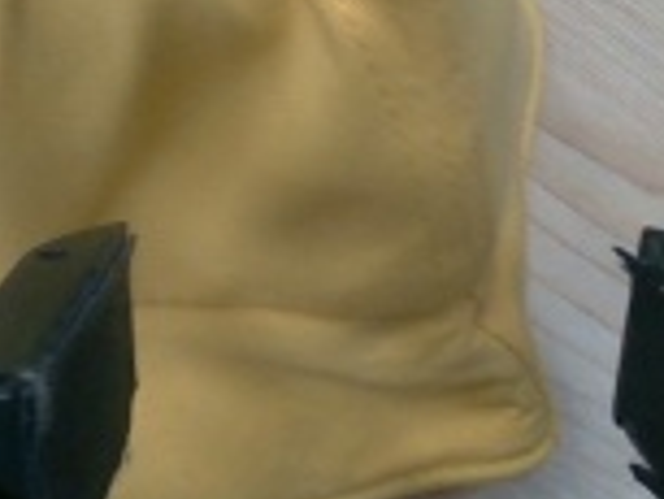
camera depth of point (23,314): 3.1 in.
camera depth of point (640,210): 8.4 in.
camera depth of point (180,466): 6.6 in.
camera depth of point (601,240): 8.3 in.
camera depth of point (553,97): 8.8 in.
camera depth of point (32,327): 3.0 in.
